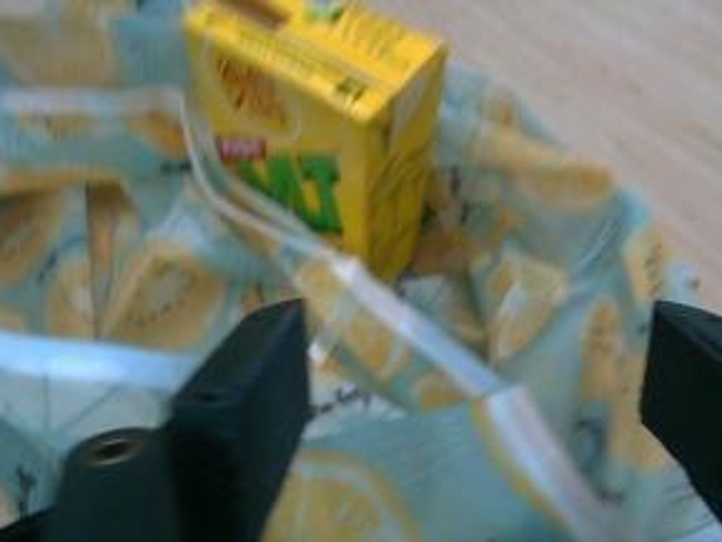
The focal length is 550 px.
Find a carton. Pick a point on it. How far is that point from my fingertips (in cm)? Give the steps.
Where the fingertips would meet: pixel (473, 332), depth ≈ 11.2 cm
Carton: pixel (319, 74), depth ≈ 14.1 cm
Ahead = object depth − fingertip depth = 14.1 − 11.2 = 2.9 cm
Right of the fingertips ≈ -3.8 cm
Down from the fingertips ≈ -6.5 cm
Straight-line distance = √(ahead² + right² + down²) = √(2.9² + (-3.8)² + (-6.5)²) = 8.1 cm
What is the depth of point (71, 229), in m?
0.204
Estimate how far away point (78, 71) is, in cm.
20.9
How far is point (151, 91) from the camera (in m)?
0.208
